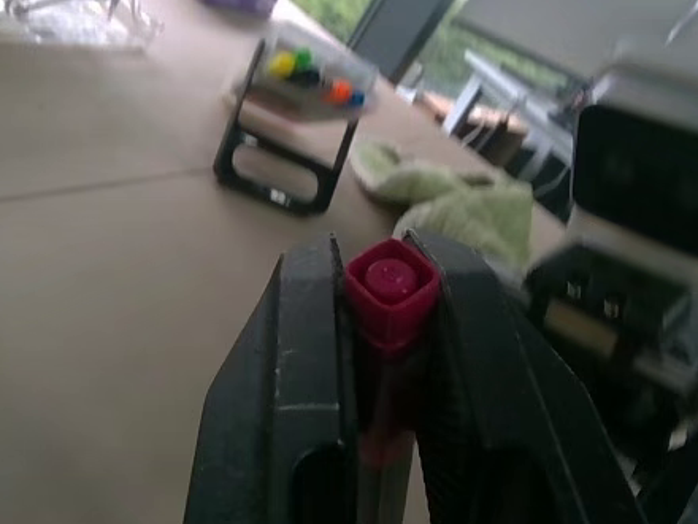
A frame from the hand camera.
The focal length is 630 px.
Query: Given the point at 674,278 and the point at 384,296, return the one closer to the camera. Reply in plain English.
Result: The point at 384,296 is the nearer one.
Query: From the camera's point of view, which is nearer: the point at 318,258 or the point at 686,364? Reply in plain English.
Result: Closer: the point at 318,258
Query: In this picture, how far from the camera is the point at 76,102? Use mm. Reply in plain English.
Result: 352 mm, roughly.
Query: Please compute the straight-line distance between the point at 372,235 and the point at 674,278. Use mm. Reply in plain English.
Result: About 274 mm, straight-line.
